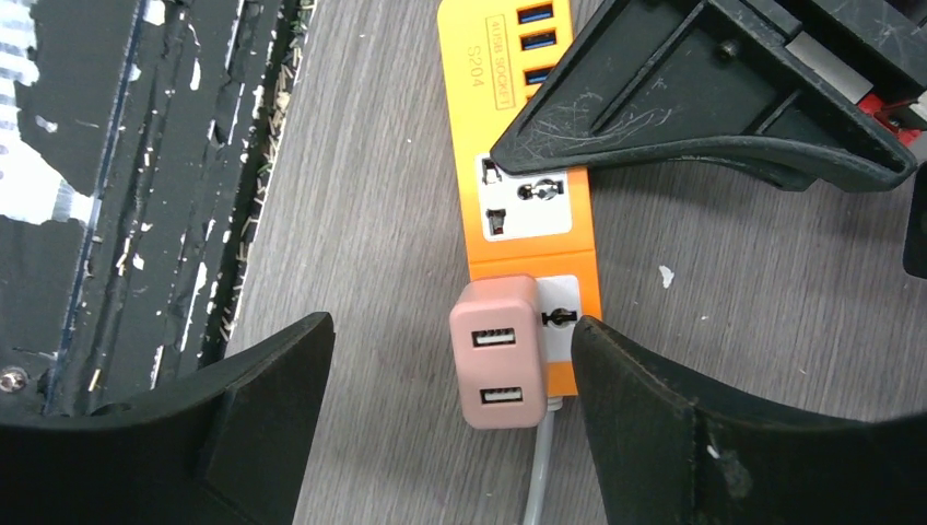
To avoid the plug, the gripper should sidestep left.
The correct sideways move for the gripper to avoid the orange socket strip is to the left.
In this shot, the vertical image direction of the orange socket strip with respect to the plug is up.
